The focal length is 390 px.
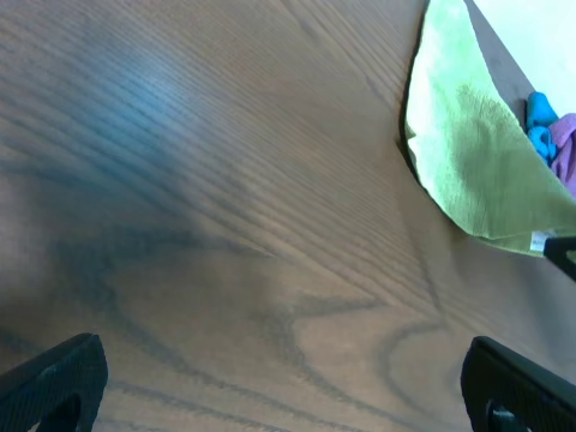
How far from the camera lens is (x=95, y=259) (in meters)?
0.164

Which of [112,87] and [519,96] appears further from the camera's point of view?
[519,96]

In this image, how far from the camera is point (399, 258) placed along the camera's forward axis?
0.318 metres

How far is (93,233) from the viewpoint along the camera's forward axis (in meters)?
0.166

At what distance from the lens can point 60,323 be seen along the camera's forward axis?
0.151m

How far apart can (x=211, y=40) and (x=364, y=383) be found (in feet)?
0.786

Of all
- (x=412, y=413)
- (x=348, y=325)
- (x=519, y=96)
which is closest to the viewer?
(x=348, y=325)

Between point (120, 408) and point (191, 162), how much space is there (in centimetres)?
11.9

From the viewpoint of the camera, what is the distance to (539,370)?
7.5cm

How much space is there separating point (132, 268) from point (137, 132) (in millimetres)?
66

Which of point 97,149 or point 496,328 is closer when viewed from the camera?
point 97,149

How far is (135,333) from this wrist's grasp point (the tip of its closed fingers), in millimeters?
100

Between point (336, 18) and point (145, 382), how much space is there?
30.7 centimetres

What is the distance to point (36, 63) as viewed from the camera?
0.538ft

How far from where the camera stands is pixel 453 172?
0.400 m

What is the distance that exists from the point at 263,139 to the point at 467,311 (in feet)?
0.884

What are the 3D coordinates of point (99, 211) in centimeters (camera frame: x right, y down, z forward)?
(-8.3, -0.2, 16.9)

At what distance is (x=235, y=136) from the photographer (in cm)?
23.0

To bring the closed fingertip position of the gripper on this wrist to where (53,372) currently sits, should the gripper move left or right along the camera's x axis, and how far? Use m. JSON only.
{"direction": "left", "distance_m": 0.043}

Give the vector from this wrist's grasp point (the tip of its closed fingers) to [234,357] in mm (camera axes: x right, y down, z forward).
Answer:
(-25, 39, 104)

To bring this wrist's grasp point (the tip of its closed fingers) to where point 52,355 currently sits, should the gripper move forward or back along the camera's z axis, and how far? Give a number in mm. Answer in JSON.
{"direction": "back", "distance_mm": 18}

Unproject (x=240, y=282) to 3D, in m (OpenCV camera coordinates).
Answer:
(-0.026, 0.036, 0.211)

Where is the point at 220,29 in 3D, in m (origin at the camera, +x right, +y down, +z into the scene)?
(-0.042, -0.115, 0.239)

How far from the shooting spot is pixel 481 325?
0.391 meters

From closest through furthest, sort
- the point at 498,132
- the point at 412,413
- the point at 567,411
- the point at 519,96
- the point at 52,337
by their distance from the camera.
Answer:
the point at 567,411, the point at 52,337, the point at 412,413, the point at 498,132, the point at 519,96

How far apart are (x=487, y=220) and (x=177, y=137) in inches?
12.40

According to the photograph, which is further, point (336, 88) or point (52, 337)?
point (336, 88)
